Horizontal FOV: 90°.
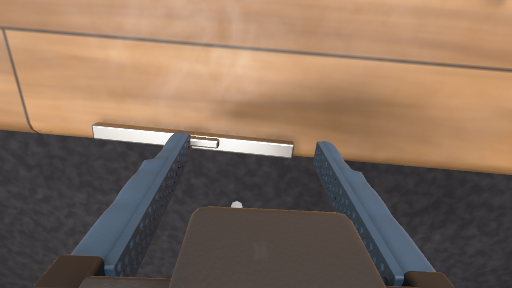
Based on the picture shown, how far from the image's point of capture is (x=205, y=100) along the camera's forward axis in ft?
0.73

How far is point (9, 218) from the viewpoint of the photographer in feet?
4.08

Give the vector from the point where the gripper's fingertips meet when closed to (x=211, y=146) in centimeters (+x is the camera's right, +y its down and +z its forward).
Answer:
(-3.6, -0.1, 5.4)

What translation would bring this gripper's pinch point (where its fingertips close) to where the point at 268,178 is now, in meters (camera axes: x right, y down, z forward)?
(0.055, 0.143, 0.927)

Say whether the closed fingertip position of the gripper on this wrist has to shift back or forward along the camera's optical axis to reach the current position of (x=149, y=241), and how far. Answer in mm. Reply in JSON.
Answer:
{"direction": "back", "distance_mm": 70}

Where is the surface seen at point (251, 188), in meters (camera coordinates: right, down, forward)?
(-0.019, 0.193, 1.118)

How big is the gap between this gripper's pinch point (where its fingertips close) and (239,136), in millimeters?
65

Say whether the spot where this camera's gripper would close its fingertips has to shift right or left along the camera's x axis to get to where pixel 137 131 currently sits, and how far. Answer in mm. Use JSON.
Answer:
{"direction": "left", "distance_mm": 102}

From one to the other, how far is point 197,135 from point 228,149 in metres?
0.03

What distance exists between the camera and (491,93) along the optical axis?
211 millimetres

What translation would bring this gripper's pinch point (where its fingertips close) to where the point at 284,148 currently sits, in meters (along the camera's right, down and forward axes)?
(0.027, 0.001, 0.058)

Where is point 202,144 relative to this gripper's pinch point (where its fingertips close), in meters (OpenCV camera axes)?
(-0.044, -0.003, 0.053)

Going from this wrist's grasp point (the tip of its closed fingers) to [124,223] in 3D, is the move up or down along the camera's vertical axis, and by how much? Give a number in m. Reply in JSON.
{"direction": "down", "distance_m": 0.024}

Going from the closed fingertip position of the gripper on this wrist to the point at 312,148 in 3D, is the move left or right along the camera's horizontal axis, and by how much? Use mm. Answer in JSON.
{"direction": "right", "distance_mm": 54}

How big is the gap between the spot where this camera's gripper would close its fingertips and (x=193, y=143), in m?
0.07

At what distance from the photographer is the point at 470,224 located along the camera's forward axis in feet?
3.74

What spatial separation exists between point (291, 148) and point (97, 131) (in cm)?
17.2

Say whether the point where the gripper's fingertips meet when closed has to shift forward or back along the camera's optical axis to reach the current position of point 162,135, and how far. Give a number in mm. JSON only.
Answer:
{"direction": "forward", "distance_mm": 58}

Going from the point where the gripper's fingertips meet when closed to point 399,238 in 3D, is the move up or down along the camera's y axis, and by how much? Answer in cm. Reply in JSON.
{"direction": "down", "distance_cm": 3.0}
